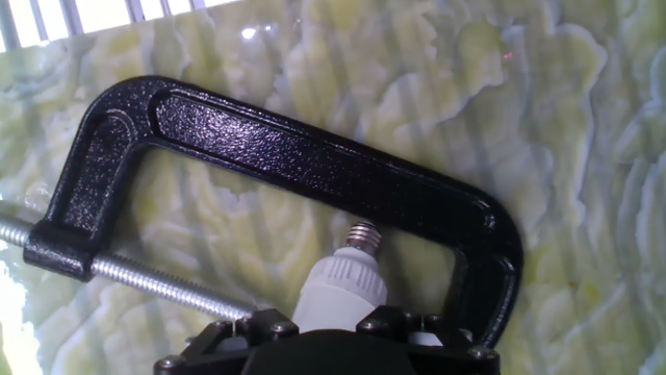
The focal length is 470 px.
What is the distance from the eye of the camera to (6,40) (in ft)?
0.987

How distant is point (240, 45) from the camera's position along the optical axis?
1.031ft

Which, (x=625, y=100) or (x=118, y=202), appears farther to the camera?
(x=625, y=100)

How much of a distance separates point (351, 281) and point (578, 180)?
0.607 feet

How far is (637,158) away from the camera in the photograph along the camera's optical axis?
13.26 inches

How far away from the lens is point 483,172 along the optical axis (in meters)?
0.327

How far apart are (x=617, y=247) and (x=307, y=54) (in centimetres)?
25.6

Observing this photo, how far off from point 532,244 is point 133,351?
0.276 metres

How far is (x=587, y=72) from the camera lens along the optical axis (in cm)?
33.5

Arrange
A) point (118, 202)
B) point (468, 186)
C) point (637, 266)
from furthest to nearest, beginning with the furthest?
point (637, 266) → point (468, 186) → point (118, 202)

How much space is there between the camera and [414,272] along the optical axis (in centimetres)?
32.2

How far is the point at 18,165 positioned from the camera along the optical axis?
0.300 metres

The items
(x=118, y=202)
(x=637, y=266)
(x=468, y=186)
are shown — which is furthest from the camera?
(x=637, y=266)

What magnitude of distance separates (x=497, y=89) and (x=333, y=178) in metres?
0.133

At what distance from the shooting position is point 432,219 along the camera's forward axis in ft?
1.014

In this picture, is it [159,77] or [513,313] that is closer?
[159,77]

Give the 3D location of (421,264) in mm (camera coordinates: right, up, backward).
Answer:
(59, -55, -322)

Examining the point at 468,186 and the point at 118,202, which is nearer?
the point at 118,202

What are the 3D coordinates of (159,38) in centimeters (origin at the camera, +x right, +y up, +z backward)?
(-11.6, 9.5, -31.0)

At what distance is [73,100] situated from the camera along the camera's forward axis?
30.4 centimetres

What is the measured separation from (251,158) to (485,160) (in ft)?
0.526

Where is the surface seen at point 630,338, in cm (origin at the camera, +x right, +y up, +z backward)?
(20.8, -10.9, -33.4)

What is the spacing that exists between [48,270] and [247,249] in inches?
4.54
